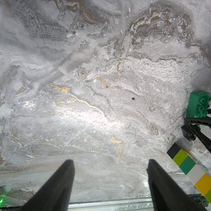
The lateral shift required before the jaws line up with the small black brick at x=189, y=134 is 0.175 meters to the right.
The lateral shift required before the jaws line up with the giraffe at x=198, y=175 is 0.170 meters to the right.
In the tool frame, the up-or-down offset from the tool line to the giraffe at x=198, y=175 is 0.137 meters down.
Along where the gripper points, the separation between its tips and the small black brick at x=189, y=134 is 0.139 meters.
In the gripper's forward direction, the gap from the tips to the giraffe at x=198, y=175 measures 0.080 meters.
